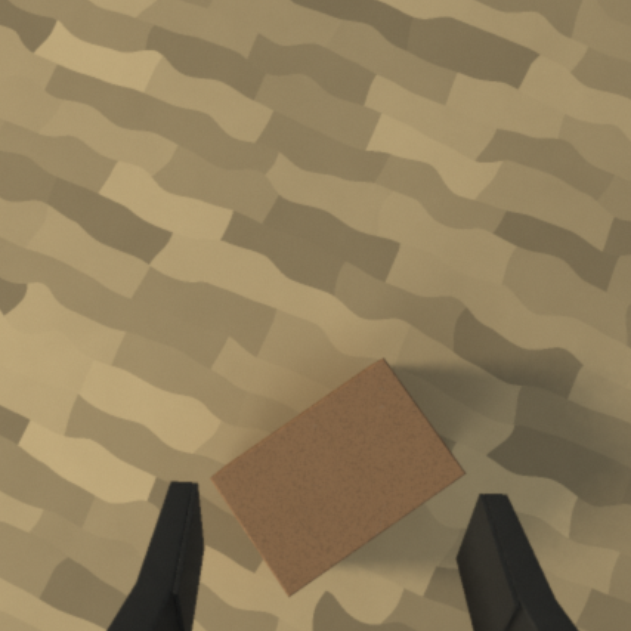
### does the box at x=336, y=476 fall within 20 centimetres of gripper tips
Return a boolean.
true

### Find the left/right offset of the spot at x=574, y=182 relative to the tips of the gripper. No need to be exact. Say it as you would aloud.
thirteen centimetres to the right

### fingertips—the spot at x=228, y=209 distance? No need to be exact. Say it as you would aloud.
twenty centimetres

### Looking down the gripper's axis, how far ahead of the tips is the spot at x=574, y=182? No need to be exact. Say it as you would aloud.
twenty-one centimetres

### How far should the end effector advance along its axis to be level with the spot at x=25, y=225? No need to be exact. Say it as you would aloud.
nineteen centimetres

### Please report the left/right offset of the spot at x=25, y=225 from the gripper. No need to be exact. Say it as you would aloud.
fifteen centimetres to the left

